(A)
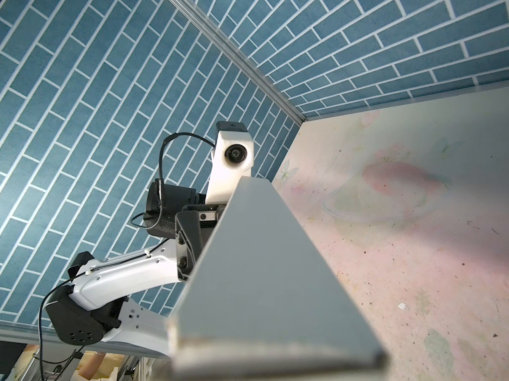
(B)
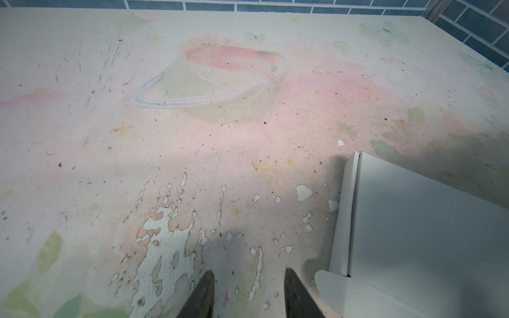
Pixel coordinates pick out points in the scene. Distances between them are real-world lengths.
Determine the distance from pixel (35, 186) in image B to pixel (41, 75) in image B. The real-world distance between pixel (35, 186) in image B and pixel (41, 75) in image B is approximately 18.4 centimetres.
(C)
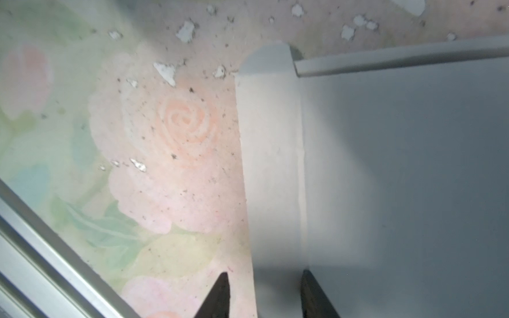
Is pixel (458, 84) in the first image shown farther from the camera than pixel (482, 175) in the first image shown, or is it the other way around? As for pixel (458, 84) in the first image shown and pixel (482, 175) in the first image shown, the farther away is pixel (458, 84) in the first image shown.
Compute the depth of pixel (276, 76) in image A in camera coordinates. The camera sees pixel (276, 76) in image A at a depth of 77.7 centimetres.
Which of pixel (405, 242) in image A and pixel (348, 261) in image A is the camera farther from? Depth comparison of pixel (405, 242) in image A and pixel (348, 261) in image A: the farther is pixel (348, 261) in image A.
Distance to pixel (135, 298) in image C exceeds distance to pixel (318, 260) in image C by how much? Taking pixel (318, 260) in image C as the reference, pixel (135, 298) in image C is farther away by 3.4 centimetres.
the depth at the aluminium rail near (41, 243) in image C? The depth of the aluminium rail near (41, 243) in image C is 13.3 centimetres.
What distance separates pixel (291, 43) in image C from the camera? Pixel (291, 43) in image C is at a depth of 11.5 centimetres.
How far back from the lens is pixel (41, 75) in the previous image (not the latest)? Looking through the camera, pixel (41, 75) in the previous image (not the latest) is about 25.8 centimetres away.
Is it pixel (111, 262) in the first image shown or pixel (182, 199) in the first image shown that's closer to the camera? Looking at pixel (111, 262) in the first image shown and pixel (182, 199) in the first image shown, the camera sits closer to pixel (182, 199) in the first image shown.
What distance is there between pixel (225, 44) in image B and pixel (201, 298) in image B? The actual distance between pixel (225, 44) in image B and pixel (201, 298) in image B is close to 40.3 centimetres.
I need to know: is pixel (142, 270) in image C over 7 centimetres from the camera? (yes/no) Yes
